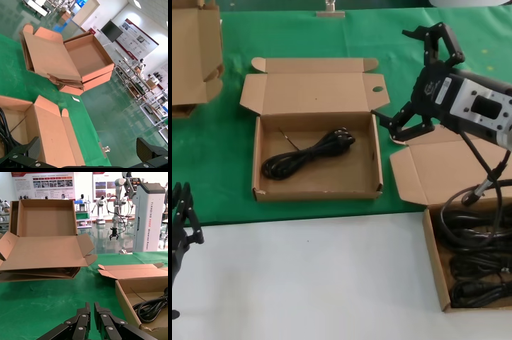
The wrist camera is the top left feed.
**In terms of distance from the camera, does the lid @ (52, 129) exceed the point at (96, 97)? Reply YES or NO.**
NO.

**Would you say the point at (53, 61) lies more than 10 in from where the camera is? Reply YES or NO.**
YES.

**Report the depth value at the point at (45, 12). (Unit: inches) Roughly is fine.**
174 in.

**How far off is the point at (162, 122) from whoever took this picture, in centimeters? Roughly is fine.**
481 cm.

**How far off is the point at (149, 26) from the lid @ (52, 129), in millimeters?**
7964 mm.

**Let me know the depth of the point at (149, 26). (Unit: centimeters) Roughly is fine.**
697 cm.

